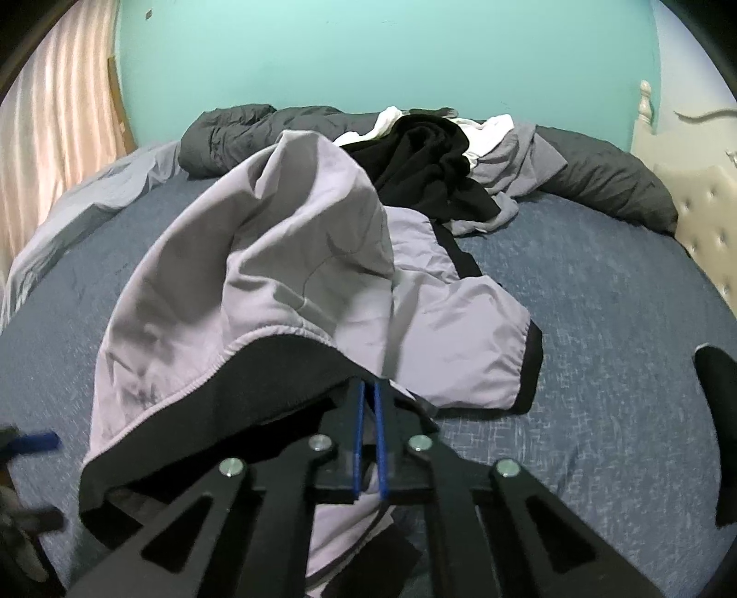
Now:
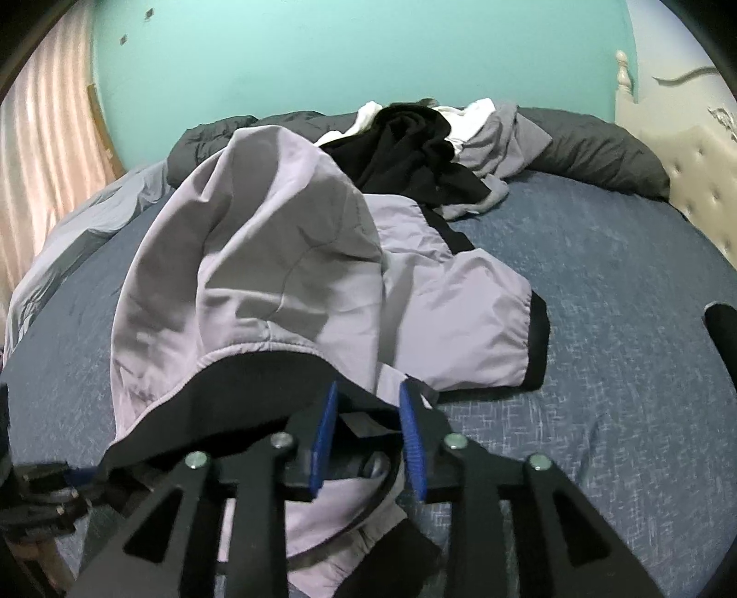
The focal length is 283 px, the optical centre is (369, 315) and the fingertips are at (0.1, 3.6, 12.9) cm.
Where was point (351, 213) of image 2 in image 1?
[375, 228]
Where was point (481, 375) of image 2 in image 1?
[475, 397]
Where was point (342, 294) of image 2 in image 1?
[354, 304]
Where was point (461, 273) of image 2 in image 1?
[466, 298]
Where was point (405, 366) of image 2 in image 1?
[405, 381]
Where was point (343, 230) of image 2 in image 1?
[365, 244]
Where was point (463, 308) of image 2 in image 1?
[465, 332]
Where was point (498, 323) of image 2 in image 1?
[496, 350]
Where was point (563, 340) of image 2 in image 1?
[554, 368]
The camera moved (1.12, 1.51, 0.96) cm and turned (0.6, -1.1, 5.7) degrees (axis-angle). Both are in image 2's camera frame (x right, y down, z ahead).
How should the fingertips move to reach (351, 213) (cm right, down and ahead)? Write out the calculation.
Match in image 1: (375, 228)
Lens distortion: too large to triangulate
Depth ≈ 20.7 cm
Right of the camera ≈ -1.4 cm
Down from the camera ≈ -7.9 cm
Offset = (right, down, depth) - fingertips = (-1.4, -7.9, 20.7) - (0.1, 3.6, 12.9) = (-1.5, -11.5, 7.8) cm
Between the fingers? no
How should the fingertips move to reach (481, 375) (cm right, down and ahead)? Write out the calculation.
Match in image 1: (475, 397)
Lens distortion: too large to triangulate
Depth ≈ 20.7 cm
Right of the camera ≈ 8.8 cm
Down from the camera ≈ 4.7 cm
Offset = (right, down, depth) - fingertips = (8.8, 4.7, 20.7) - (0.1, 3.6, 12.9) = (8.7, 1.1, 7.8) cm
Between the fingers? no
